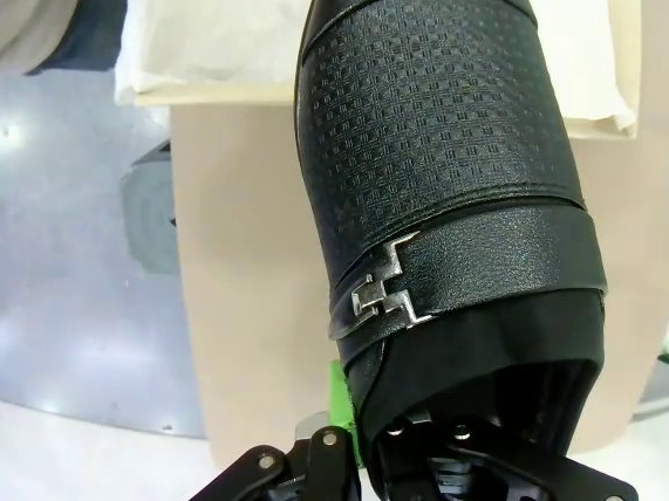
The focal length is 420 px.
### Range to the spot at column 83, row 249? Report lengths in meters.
1.265 m

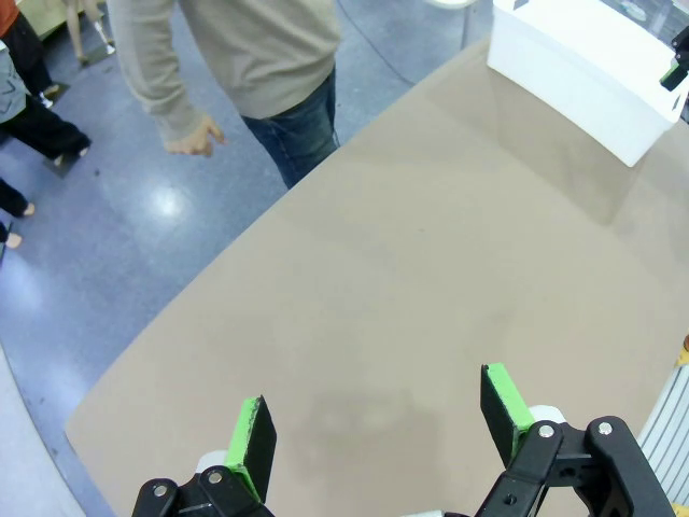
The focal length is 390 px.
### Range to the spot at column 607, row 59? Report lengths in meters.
0.541 m

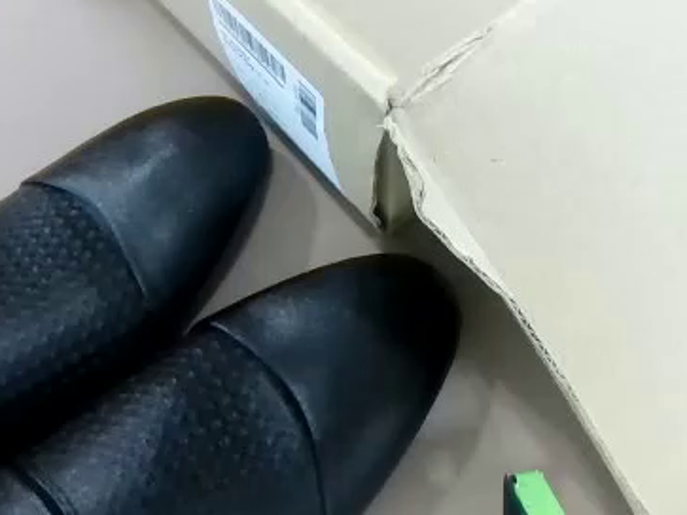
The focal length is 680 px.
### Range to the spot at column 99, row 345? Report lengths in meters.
0.208 m

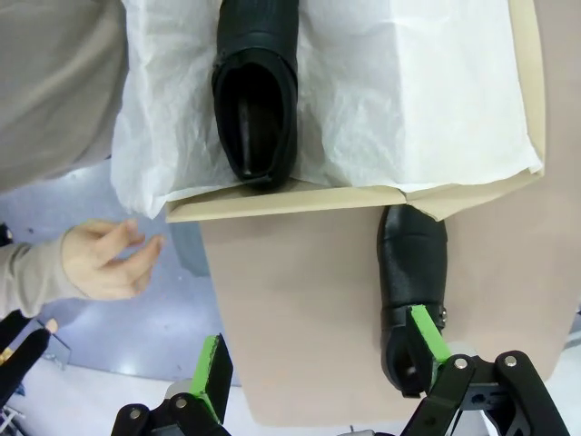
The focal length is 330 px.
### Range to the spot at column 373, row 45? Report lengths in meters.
0.230 m

